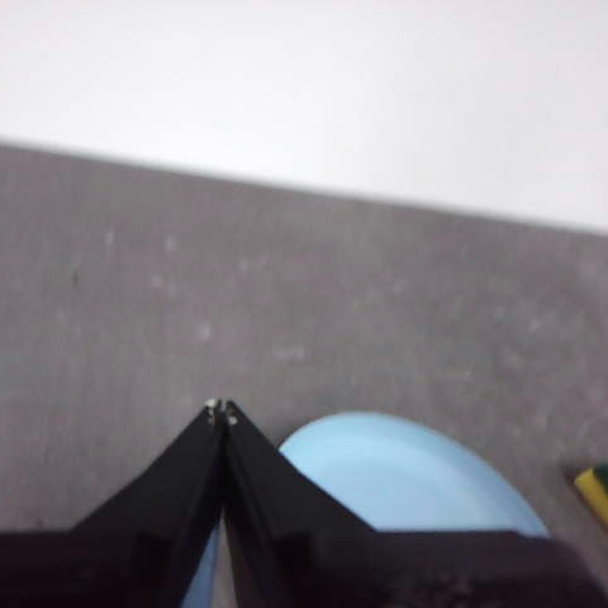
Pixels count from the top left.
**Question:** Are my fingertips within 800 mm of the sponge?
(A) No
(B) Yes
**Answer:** B

